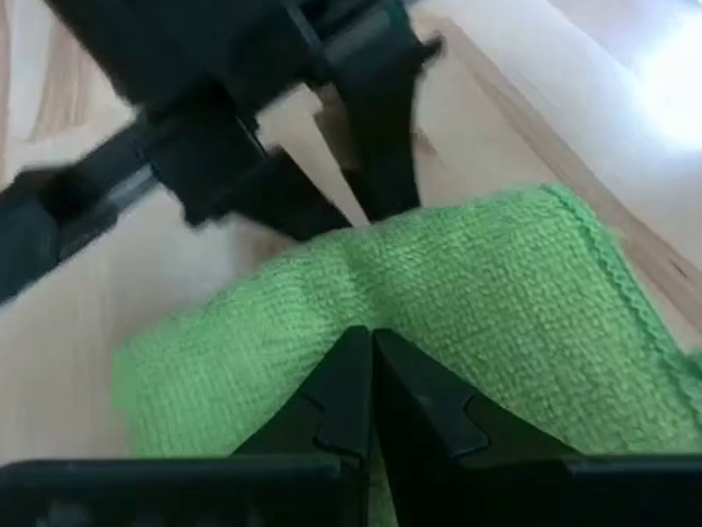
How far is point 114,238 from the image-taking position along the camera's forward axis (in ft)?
0.645

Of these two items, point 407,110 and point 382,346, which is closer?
point 382,346

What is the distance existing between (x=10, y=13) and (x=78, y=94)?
4.69 inches

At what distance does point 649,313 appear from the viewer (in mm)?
100

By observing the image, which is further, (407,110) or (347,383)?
(407,110)

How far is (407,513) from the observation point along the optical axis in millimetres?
78

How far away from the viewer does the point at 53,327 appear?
178 mm

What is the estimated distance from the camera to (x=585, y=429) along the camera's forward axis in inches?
3.72

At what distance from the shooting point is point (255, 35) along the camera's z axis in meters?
0.107

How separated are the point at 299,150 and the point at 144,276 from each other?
7.9cm

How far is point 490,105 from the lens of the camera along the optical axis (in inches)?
8.31

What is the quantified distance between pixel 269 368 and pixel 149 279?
0.101 m

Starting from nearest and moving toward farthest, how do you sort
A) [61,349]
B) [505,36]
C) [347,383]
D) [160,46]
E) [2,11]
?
[347,383] < [160,46] < [61,349] < [505,36] < [2,11]

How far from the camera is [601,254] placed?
104 millimetres

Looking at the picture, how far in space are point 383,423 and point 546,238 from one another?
0.167ft

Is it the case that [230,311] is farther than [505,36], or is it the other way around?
[505,36]

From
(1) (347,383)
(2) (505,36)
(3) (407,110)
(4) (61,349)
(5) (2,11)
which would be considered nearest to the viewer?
(1) (347,383)

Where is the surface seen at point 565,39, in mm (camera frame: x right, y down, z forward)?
(94, -99, 227)

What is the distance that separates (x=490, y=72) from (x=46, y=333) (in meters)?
0.205

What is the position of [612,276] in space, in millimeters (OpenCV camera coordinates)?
(52, 2, 102)

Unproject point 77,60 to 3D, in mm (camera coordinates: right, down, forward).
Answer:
(-149, -110, 269)

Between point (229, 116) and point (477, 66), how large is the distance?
14.5 centimetres

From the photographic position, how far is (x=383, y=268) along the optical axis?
0.109 metres
